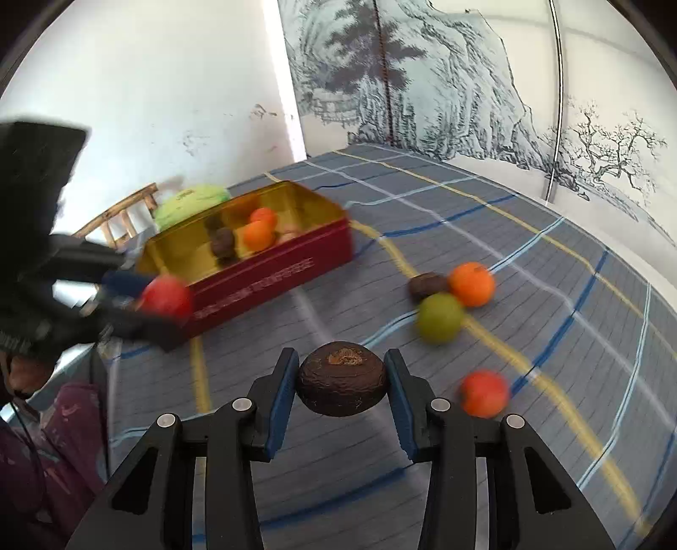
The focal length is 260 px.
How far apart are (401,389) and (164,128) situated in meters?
1.16

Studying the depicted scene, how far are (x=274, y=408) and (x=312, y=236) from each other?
180 mm

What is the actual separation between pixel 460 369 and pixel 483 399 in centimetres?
4.3

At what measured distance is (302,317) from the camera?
226mm

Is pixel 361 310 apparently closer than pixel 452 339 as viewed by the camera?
No

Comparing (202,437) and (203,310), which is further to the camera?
(203,310)

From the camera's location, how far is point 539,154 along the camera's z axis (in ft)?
1.36

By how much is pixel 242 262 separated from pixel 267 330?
63mm

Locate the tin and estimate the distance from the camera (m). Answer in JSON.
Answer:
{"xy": [271, 275], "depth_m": 0.233}

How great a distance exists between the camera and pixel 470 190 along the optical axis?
15.83 inches

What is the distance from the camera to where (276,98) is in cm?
92.5

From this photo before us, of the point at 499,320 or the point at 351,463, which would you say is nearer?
the point at 351,463

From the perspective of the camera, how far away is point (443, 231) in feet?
1.00

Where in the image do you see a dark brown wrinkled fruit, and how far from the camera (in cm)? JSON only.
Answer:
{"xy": [342, 383], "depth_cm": 9.8}

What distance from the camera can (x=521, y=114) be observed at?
1.282ft

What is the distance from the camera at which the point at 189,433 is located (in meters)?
0.07

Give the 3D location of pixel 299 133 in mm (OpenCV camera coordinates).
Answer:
(-180, -693, 1028)

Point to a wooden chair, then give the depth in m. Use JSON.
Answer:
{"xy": [123, 216], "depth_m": 0.663}

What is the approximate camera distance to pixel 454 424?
0.217 feet

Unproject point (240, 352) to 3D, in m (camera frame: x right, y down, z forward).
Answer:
(-0.082, 0.055, 0.203)
